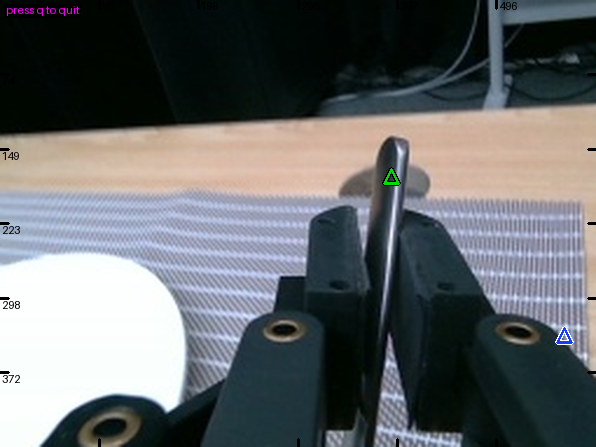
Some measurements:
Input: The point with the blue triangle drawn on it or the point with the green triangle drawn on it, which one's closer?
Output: the point with the green triangle drawn on it
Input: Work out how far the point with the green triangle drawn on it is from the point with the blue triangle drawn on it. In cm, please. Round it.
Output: about 12cm
